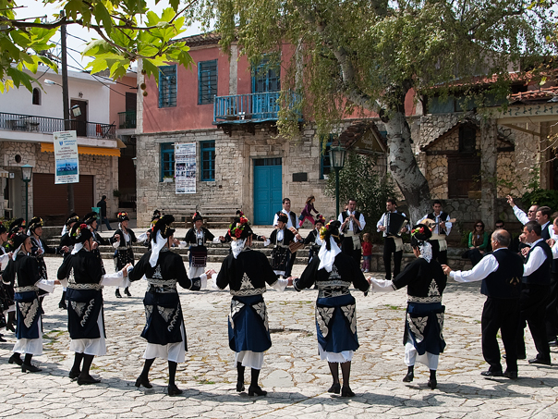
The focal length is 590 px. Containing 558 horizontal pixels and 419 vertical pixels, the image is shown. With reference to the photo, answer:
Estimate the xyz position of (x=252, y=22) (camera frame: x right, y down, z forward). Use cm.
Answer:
(-65, -459, 1450)

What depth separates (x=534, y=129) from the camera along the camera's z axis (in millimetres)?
17513

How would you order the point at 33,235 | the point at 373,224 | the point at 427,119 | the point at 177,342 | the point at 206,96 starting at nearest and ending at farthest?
the point at 177,342
the point at 33,235
the point at 373,224
the point at 427,119
the point at 206,96

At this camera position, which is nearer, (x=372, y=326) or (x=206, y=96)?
(x=372, y=326)

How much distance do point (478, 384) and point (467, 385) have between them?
13 cm

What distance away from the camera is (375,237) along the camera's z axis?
53.6 ft

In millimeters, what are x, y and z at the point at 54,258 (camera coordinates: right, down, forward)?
(-7671, 1670, 20065)

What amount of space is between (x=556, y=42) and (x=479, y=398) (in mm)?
8210

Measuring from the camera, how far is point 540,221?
7977mm

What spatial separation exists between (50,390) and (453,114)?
56.2 feet

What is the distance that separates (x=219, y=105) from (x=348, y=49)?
1107 centimetres

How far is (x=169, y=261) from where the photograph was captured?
620 cm

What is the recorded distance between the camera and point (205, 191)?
24.9 m

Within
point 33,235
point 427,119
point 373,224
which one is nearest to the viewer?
point 33,235

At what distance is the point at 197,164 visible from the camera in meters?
25.2

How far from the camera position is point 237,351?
5.99 metres

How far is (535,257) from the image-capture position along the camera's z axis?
6961 mm

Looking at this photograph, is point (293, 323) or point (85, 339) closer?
point (85, 339)

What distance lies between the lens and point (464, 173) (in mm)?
20160

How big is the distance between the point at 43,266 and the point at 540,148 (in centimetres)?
1406

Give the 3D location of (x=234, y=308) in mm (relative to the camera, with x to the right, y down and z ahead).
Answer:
(-468, 1033, 6164)

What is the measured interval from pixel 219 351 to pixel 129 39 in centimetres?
412

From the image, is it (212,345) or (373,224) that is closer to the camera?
(212,345)
